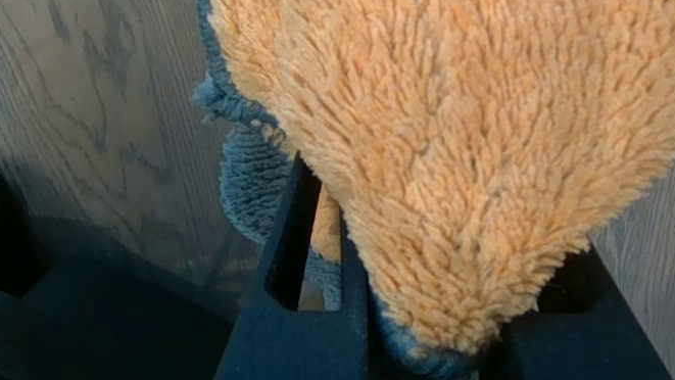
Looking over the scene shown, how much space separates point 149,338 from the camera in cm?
45.9

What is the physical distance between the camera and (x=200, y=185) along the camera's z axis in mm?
536

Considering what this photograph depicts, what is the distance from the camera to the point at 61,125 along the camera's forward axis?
1.686ft

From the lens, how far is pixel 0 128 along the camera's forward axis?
52.0cm

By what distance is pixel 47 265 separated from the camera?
1.938ft

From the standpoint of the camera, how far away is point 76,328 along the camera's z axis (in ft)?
1.362
